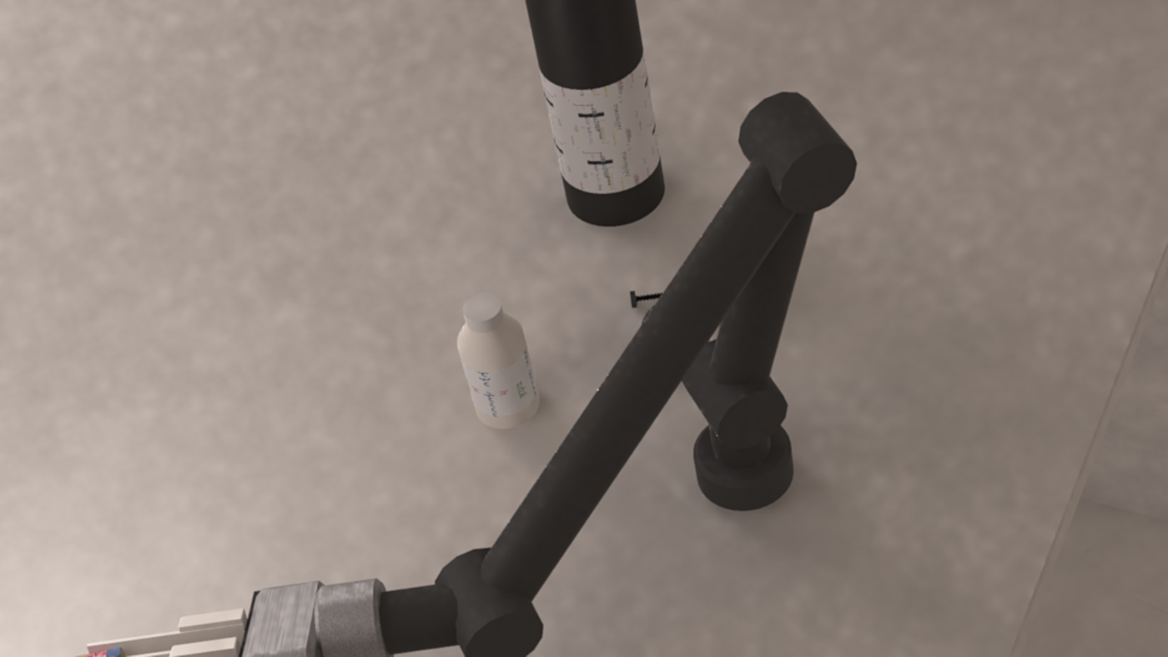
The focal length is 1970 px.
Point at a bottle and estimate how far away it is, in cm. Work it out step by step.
Position in the image: (496, 363)
Edges: (464, 368), (528, 352)
Size in pixels = √((528 - 464)² + (368 - 352)²) = 66 px
Physical size ≈ 5.2 cm
Depth = focal length × physical size / size in pixels = 1970 × 5.2 / 66 = 155.2 cm
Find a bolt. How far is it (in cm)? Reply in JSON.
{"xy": [642, 298], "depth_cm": 163.7}
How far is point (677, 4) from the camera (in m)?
1.916
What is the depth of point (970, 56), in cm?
179.9
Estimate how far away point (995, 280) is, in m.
1.604
